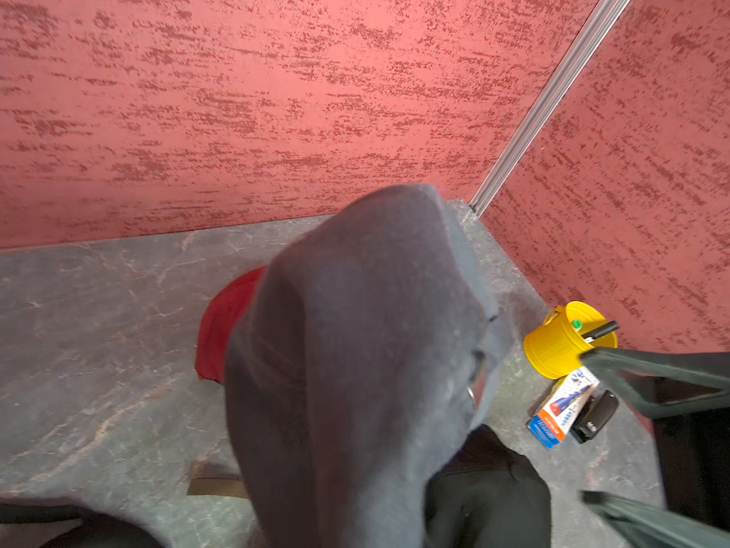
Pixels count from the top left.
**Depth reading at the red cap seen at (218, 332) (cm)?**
37.7

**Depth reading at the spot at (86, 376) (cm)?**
37.9

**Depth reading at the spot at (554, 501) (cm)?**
6.5

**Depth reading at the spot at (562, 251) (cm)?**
70.8

